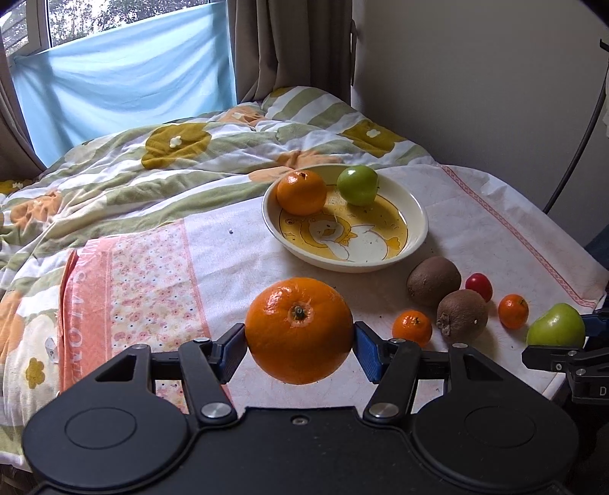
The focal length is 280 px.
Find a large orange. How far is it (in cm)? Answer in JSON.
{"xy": [299, 323], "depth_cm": 12.7}
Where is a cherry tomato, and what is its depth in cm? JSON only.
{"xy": [476, 282], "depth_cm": 26.7}
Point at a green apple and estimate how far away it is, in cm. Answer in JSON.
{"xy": [358, 182], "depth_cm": 34.2}
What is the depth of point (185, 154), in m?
0.81
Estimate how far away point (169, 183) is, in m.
0.73
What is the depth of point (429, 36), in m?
0.75
